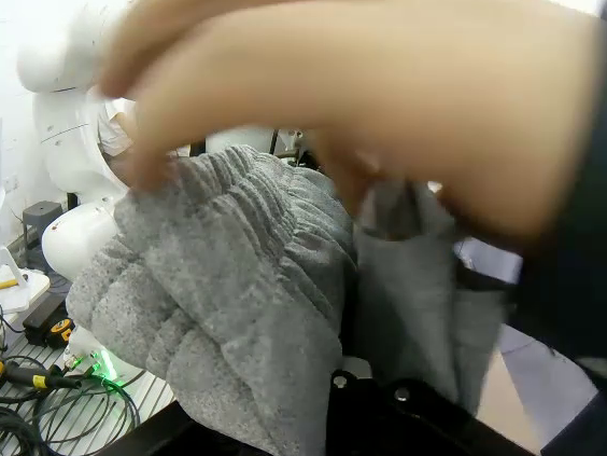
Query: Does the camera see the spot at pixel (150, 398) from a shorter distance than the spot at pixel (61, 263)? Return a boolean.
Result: false
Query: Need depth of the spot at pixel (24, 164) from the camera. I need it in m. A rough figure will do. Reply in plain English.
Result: About 2.5 m.
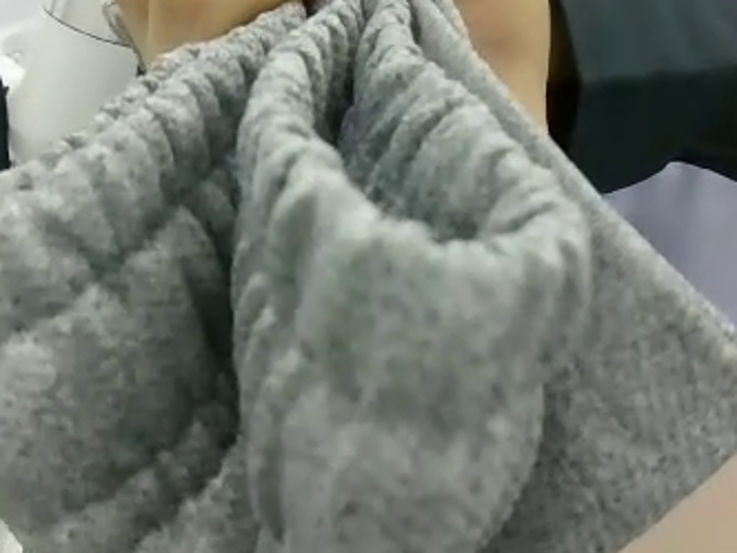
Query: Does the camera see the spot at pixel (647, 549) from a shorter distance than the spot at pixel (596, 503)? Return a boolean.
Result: false
